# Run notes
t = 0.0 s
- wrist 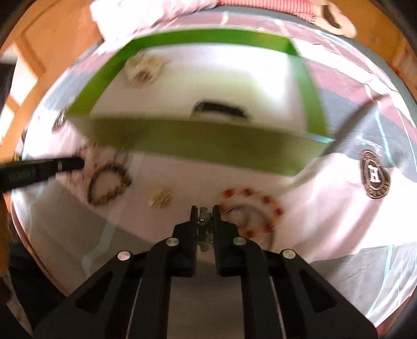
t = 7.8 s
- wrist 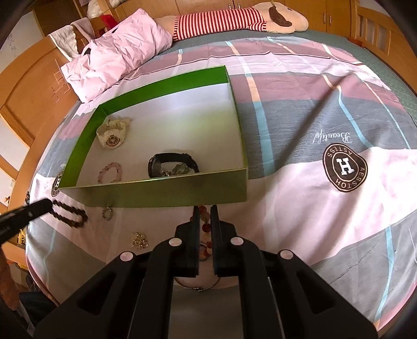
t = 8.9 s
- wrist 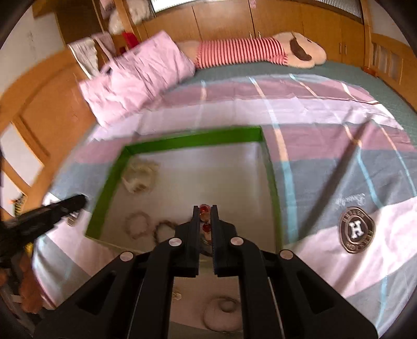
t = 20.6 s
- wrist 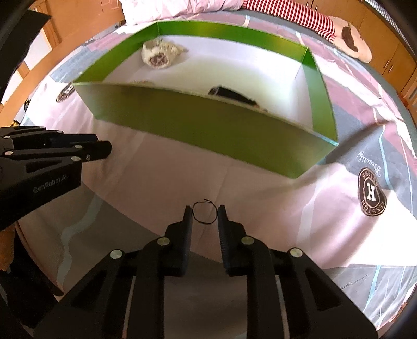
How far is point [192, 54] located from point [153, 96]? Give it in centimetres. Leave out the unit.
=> 21.0
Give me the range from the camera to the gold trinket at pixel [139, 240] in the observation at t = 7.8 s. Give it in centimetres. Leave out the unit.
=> 18.1
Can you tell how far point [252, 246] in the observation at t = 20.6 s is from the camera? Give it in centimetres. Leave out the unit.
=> 7.1
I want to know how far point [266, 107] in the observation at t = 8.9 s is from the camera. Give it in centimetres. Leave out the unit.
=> 41.6
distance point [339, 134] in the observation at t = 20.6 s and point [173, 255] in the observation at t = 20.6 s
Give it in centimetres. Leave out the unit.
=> 26.9
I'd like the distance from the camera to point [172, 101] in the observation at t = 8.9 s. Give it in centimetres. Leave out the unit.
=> 57.5
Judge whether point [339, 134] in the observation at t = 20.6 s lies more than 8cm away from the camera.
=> Yes
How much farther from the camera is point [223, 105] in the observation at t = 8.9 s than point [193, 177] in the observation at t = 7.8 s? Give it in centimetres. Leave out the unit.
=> 33.7
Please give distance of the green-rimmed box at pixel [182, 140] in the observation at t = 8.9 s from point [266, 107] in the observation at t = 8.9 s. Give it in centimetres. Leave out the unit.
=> 28.1
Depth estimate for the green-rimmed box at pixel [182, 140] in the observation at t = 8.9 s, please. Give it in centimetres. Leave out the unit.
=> 29.0
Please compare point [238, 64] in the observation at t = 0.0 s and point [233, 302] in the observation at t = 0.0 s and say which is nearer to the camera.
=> point [233, 302] in the observation at t = 0.0 s
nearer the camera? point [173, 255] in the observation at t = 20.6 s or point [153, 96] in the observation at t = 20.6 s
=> point [173, 255] in the observation at t = 20.6 s
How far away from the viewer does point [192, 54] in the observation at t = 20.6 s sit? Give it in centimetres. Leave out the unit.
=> 24.8
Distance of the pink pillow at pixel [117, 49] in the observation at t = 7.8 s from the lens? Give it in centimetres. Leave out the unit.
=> 46.6
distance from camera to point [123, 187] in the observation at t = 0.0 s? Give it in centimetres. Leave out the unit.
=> 16.9
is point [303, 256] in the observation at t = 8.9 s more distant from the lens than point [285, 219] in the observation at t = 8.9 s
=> No
